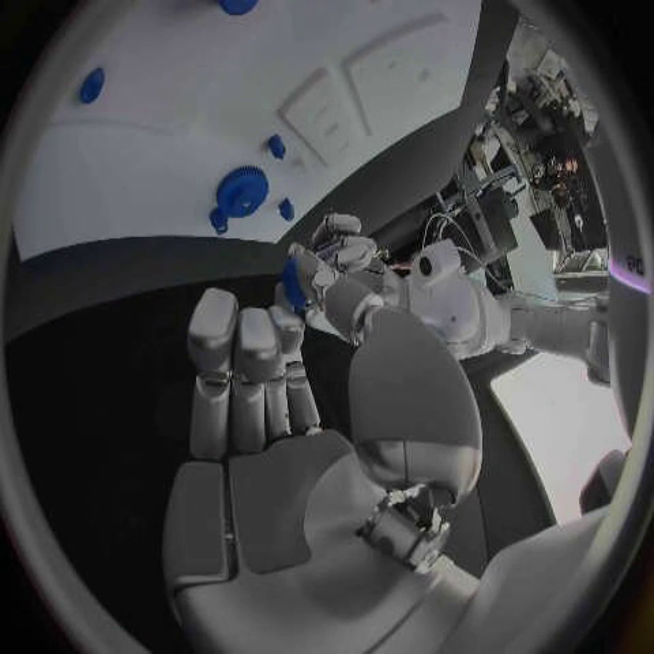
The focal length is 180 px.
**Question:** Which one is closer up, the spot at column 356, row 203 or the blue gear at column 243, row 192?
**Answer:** The blue gear at column 243, row 192

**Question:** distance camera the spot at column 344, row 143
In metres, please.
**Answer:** 0.183 metres

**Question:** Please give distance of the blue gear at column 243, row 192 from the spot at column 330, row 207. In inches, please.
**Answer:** 8.7 inches

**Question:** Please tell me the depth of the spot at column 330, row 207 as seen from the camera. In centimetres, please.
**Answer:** 34.4 centimetres

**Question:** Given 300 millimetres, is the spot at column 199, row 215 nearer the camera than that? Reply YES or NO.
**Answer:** YES

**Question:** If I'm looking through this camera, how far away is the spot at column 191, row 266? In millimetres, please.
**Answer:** 255 millimetres

